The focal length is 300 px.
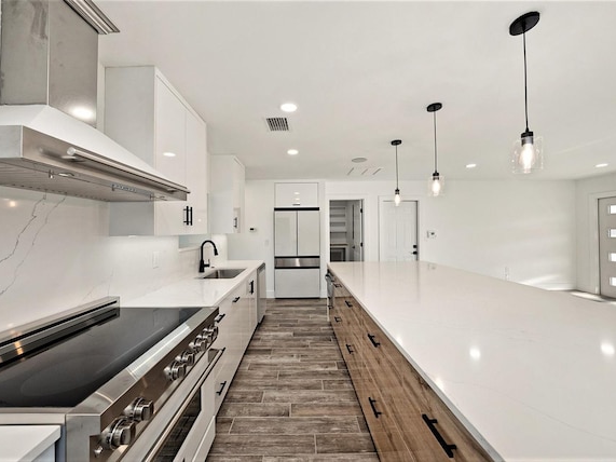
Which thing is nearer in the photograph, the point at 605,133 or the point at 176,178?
the point at 176,178

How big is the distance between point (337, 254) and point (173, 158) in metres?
6.21

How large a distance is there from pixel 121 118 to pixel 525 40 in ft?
7.87

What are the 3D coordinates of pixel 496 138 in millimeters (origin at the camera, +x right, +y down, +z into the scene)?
(2181, -1069, 3587)

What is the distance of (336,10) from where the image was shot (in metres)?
1.43

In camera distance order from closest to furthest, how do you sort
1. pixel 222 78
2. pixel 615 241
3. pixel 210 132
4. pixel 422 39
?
1. pixel 422 39
2. pixel 222 78
3. pixel 210 132
4. pixel 615 241

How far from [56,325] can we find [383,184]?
595 centimetres

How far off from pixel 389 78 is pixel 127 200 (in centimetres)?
185

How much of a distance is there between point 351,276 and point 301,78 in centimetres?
178

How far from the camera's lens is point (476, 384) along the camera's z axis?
2.76ft

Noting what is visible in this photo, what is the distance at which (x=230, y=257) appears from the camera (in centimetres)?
619

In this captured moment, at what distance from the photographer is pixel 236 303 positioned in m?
2.70

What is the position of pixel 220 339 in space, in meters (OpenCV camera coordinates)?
(-0.62, 0.76, 2.12)

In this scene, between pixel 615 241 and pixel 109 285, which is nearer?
pixel 109 285

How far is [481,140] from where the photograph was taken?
144 inches

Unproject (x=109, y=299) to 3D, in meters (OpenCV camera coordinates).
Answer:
(-1.18, 0.41, 1.78)

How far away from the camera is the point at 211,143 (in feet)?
11.6

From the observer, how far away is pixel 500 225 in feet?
21.9

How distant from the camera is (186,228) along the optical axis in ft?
7.66

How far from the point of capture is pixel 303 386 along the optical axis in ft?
8.50

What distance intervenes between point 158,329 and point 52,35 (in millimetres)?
1289

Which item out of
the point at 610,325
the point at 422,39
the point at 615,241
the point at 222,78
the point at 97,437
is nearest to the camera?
the point at 97,437

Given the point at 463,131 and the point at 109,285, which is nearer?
the point at 109,285
